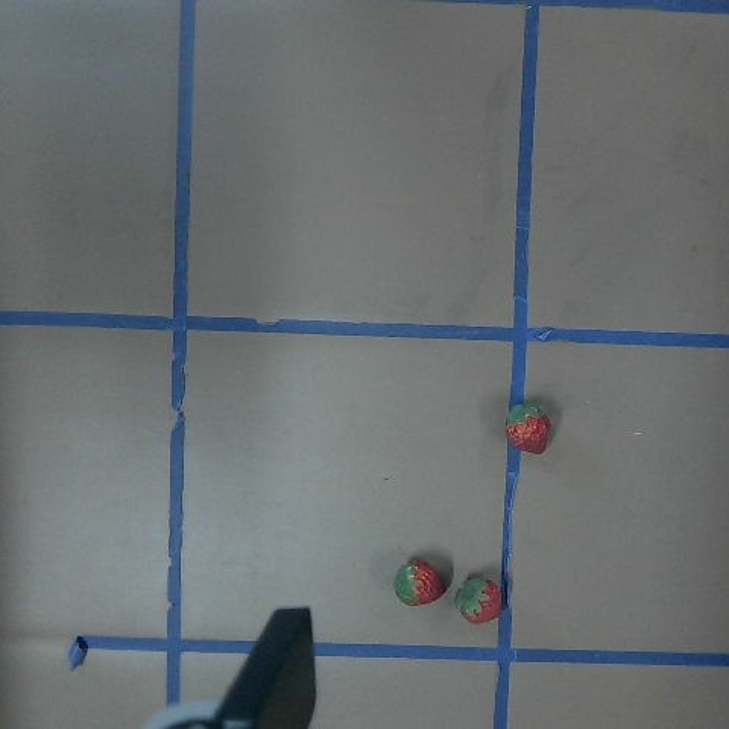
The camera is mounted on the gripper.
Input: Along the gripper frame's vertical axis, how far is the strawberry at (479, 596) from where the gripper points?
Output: 13.5cm down
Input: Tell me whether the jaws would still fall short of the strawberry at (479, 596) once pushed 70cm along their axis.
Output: No
